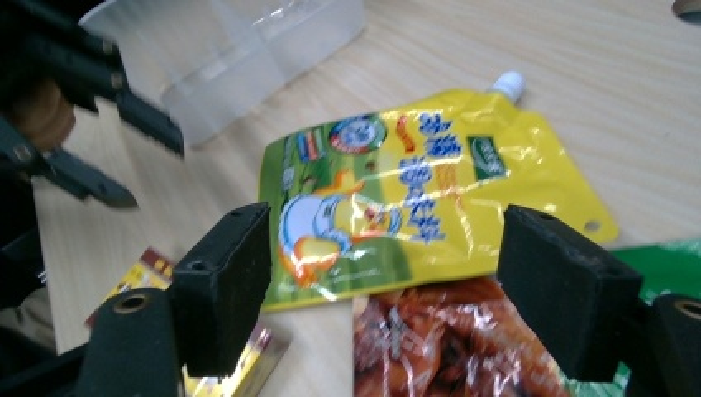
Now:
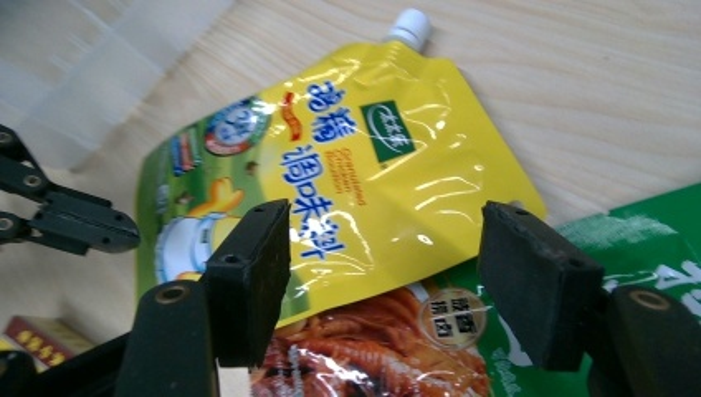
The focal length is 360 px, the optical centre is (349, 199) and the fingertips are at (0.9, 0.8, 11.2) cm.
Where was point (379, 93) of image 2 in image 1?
[480, 129]
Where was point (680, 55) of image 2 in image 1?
out of view
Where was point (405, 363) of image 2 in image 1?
[491, 330]
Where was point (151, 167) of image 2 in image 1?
[275, 154]
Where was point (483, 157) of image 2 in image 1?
[565, 190]
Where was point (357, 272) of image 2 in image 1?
[454, 257]
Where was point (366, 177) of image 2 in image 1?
[465, 188]
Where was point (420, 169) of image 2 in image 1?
[512, 190]
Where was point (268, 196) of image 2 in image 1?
[385, 190]
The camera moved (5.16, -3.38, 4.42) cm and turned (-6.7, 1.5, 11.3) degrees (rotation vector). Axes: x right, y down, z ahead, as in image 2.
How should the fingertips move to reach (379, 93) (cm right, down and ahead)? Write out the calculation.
Same point in image 1: (480, 129)
Lens distortion: small
Without the rotation = (480, 129) rotated by (6.7, -1.5, -11.3) degrees = (453, 61)
Parallax in x = 453 - 379 = 74 px
Pixels from centre = 453 - 349 = 104 px
Depth = (focal length × move right - pixels from centre × move ahead) / parallax = (360 × 5.16 - 104 × 4.42) / 74 = (1857.6 - 459.68) / 74 = 1397.92 / 74 = 18.9 cm
Right of the camera = (x - centre x) × depth / focal length = (379 - 349) × 18.9 / 360 = 1.6 cm
Down from the camera = (y - centre y) × depth / focal length = (93 - 199) × 18.9 / 360 = -5.6 cm
Offset = (right, down, depth) - fingertips = (1.6, -5.6, 18.9) - (0.9, 0.8, 11.2) = (0.7, -6.4, 7.7) cm
Would the fingertips close on that exact spot? no
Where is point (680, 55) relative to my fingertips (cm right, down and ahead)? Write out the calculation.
Same point in image 1: out of view, so can't triangulate
Depth by eye ≈ 15.7 cm
Right of the camera = (x - centre x) × depth / focal length = (680 - 349) × 15.7 / 360 = 14.4 cm
Down from the camera = (y - centre y) × depth / focal length = (55 - 199) × 15.7 / 360 = -6.3 cm
Offset = (right, down, depth) - fingertips = (14.4, -6.3, 15.7) - (0.9, 0.8, 11.2) = (13.5, -7.1, 4.5) cm
Would the fingertips close on that exact spot? no
